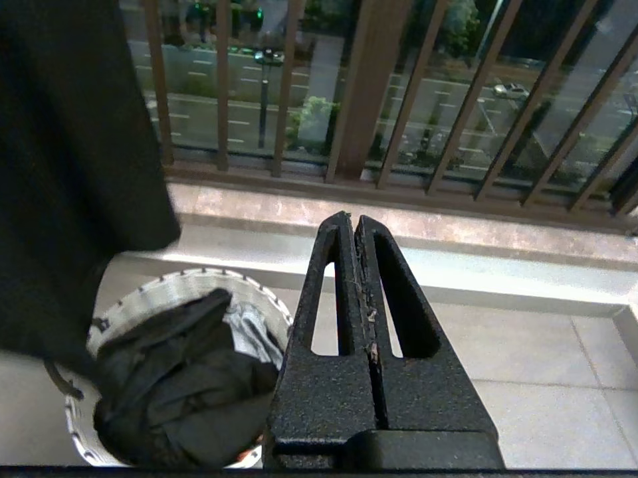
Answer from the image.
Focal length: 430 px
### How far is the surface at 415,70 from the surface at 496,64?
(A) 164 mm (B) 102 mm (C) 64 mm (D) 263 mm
A

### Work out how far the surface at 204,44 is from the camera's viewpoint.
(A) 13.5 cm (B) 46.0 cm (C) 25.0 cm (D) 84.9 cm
D

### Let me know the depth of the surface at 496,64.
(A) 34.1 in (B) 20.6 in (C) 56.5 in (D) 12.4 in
A

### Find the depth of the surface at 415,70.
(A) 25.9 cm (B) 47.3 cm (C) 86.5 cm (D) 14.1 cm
C

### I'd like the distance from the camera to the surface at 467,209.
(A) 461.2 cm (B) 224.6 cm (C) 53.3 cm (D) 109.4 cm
D

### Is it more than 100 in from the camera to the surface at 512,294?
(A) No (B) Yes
A

